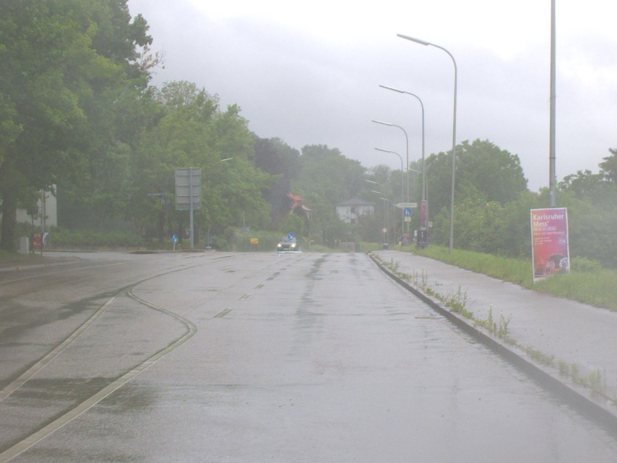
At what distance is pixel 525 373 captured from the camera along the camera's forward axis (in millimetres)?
16567

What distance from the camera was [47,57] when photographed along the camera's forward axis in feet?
160

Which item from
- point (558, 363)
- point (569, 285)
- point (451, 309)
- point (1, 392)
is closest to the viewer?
point (1, 392)

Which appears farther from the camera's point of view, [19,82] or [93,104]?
[93,104]

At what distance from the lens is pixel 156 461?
10485mm

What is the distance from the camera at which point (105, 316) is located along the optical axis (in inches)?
1001

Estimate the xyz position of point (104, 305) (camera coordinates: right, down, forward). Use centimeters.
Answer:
(-357, 130, 2845)

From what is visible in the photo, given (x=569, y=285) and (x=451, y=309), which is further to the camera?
(x=569, y=285)

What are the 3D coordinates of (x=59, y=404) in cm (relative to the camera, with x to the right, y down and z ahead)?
(-206, 143, 1348)

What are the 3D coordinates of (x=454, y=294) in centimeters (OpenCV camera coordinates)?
(284, 120, 3153)

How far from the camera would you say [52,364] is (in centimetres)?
1711

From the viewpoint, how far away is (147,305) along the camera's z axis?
93.6 ft

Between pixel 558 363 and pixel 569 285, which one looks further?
pixel 569 285

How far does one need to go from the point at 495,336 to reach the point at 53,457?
1147 centimetres

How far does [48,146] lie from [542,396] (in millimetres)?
37970

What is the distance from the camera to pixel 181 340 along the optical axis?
20273 mm

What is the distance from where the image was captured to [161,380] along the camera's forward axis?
15.4 meters

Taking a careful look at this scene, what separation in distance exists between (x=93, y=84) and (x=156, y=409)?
3979 centimetres

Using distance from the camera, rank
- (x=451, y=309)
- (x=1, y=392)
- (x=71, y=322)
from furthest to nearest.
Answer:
(x=451, y=309), (x=71, y=322), (x=1, y=392)

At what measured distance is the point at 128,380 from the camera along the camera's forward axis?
15.4 metres

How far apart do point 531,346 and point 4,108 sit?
104 ft

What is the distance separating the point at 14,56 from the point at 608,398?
3676 cm

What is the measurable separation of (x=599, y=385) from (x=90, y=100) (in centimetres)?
3917
